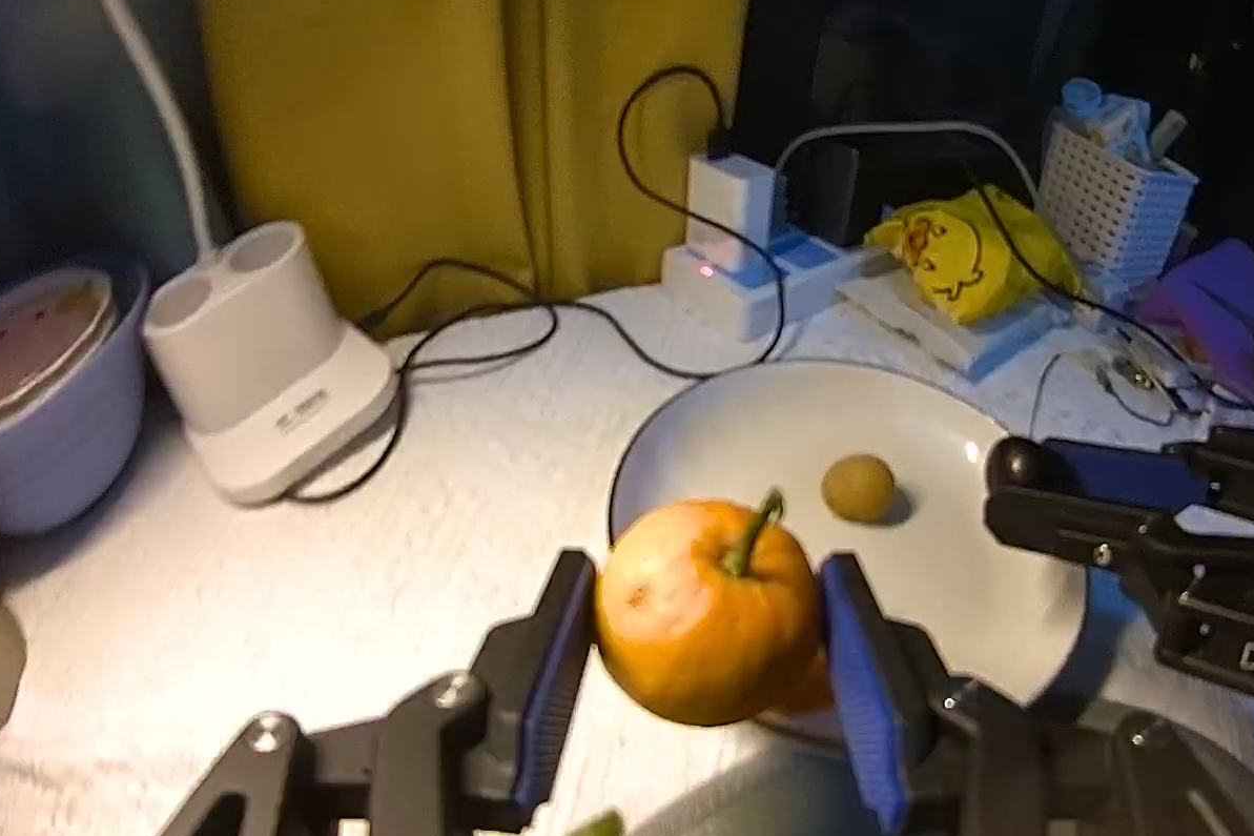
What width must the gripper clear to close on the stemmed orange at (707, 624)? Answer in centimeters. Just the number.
3.6
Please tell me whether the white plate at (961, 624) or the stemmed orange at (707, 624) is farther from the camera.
white plate
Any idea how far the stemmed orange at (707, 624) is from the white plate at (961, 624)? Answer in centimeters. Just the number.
15.6
